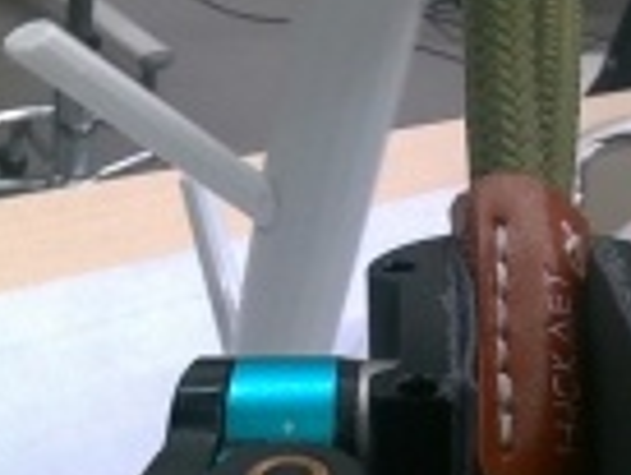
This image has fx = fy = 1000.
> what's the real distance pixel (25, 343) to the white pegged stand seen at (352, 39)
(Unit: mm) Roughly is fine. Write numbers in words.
Two hundred six millimetres.
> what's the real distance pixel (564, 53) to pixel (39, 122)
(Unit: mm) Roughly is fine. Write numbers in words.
One thousand five hundred fifty-two millimetres.
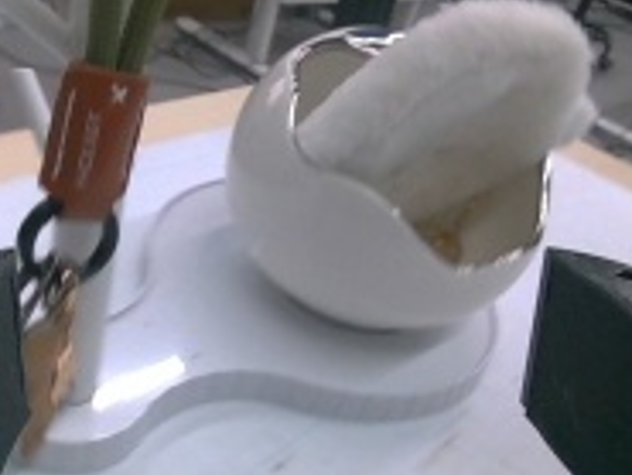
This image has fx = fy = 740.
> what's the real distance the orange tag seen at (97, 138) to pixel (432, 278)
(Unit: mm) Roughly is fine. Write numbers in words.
One hundred thirty-nine millimetres.
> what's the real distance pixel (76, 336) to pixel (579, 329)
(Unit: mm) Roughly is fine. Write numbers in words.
One hundred seventy millimetres.
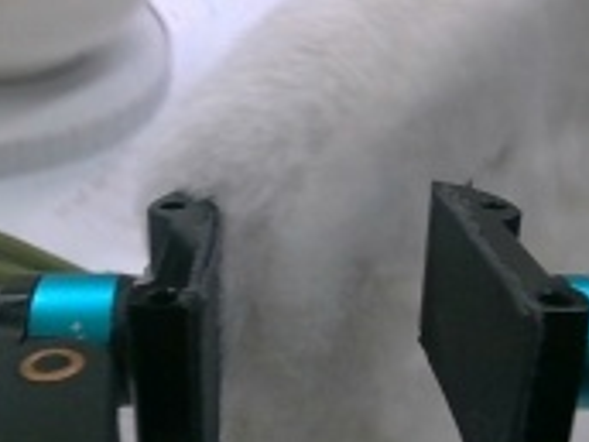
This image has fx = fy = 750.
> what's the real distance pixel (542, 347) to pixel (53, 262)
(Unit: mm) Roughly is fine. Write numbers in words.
One hundred seventy-three millimetres.
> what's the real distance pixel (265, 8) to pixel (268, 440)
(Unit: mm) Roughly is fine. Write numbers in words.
Three hundred eighteen millimetres.
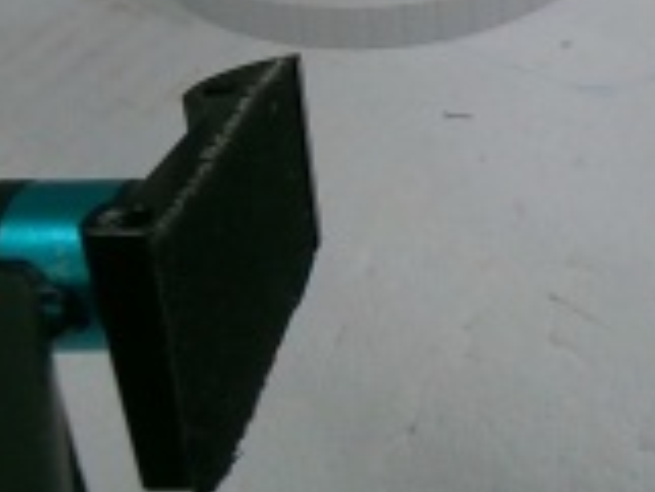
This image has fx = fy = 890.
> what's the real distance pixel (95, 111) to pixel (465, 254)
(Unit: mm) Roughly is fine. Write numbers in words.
One hundred fourteen millimetres.
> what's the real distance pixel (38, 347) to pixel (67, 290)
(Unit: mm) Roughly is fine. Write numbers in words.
Fifteen millimetres.
